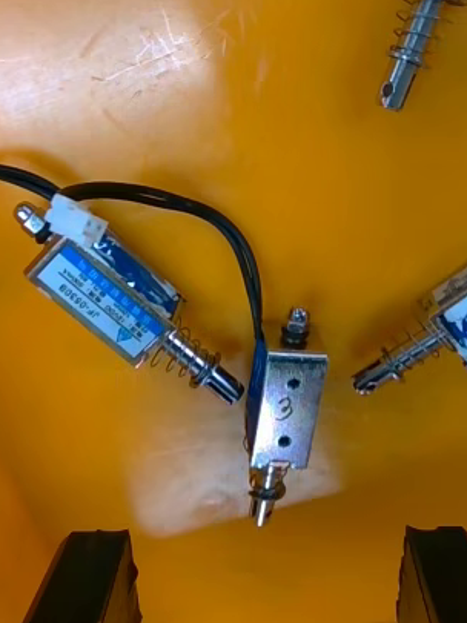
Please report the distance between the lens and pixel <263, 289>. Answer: It's about 13.7 centimeters away.
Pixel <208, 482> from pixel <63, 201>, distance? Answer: About 8.2 centimeters.
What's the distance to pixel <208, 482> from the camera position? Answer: It's 16.0 centimeters away.
